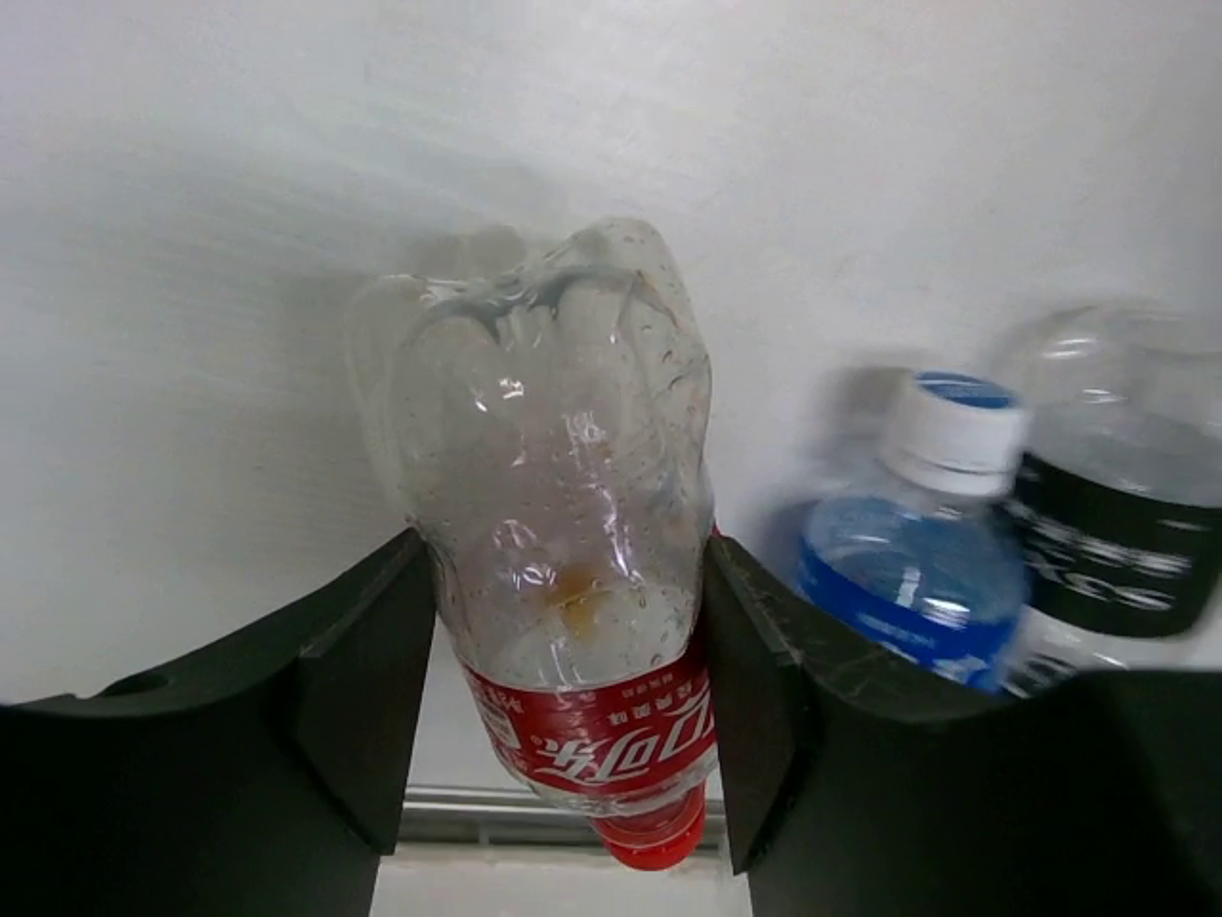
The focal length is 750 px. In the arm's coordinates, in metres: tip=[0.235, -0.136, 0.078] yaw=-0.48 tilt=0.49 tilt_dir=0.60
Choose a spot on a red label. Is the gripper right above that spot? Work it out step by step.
Red label: at (608, 740)
Going straight down, the gripper lands at: (569, 550)
Offset right in the image: about -0.001 m
Offset up in the image: about -0.018 m
Image right, in the arm's axes = (cos(yaw), sin(yaw)) = (cos(-0.48), sin(-0.48)) = (0.887, -0.462)
Image up, in the arm's axes = (-sin(yaw), cos(yaw)) = (0.462, 0.887)
Move = offset right * image right + offset up * image up = -0.001 * (0.887, -0.462) + (-0.018) * (0.462, 0.887) = (-0.009, -0.016) m
New position = tip + move = (0.235, -0.136) + (-0.009, -0.016) = (0.226, -0.152) m
Distance to move = sqrt((-0.009)^2 + (-0.016)^2) = 0.018 m
Lined up (within 0.02 m)? 0.018 < 0.02, so yes
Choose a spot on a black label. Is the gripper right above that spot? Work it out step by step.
Black label: at (1127, 564)
Going straight down, the gripper lands at: (569, 550)
Offset right in the image: about 0.148 m
Offset up in the image: about -0.028 m
Image right, in the arm's axes = (cos(yaw), sin(yaw)) = (cos(-0.48), sin(-0.48)) = (0.887, -0.462)
Image up, in the arm's axes = (-sin(yaw), cos(yaw)) = (0.462, 0.887)
Move = offset right * image right + offset up * image up = 0.148 * (0.887, -0.462) + (-0.028) * (0.462, 0.887) = (0.118, -0.093) m
New position = tip + move = (0.235, -0.136) + (0.118, -0.093) = (0.353, -0.229) m
Distance to move = sqrt(0.118^2 + (-0.093)^2) = 0.150 m
Lined up (within 0.02 m)? 0.150 >= 0.02, so no
